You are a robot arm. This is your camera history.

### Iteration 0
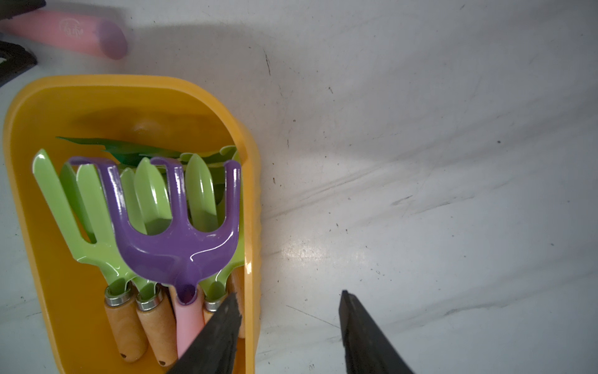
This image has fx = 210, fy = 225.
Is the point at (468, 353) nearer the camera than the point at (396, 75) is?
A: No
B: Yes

A


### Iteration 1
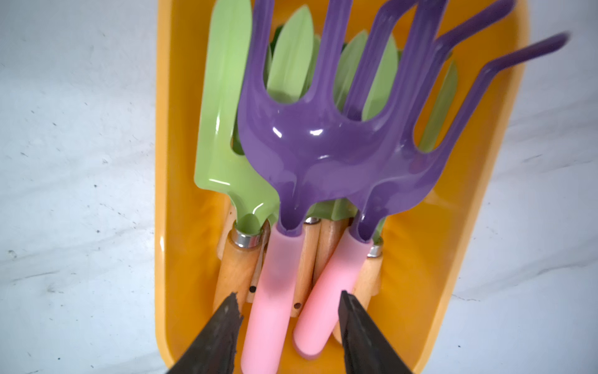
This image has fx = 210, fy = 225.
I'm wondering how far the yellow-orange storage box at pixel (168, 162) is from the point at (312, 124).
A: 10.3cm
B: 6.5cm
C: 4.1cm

B

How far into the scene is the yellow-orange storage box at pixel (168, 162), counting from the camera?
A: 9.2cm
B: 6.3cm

A

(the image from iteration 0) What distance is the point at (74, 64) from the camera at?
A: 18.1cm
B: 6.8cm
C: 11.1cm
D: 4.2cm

A

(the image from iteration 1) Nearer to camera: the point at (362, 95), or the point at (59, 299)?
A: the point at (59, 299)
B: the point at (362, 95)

B

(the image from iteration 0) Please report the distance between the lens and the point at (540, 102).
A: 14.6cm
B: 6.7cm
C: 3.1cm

A

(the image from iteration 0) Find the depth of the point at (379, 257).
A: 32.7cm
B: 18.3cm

B

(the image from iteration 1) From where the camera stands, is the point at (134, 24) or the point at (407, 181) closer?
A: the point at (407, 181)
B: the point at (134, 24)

A

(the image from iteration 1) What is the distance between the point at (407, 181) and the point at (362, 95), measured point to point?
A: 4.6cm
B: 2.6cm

A

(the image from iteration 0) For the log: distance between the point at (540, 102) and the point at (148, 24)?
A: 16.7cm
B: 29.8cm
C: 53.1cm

B

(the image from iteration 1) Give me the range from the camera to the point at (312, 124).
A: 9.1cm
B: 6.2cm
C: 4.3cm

A

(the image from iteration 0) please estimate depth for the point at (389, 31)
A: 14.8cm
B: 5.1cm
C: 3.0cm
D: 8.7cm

A

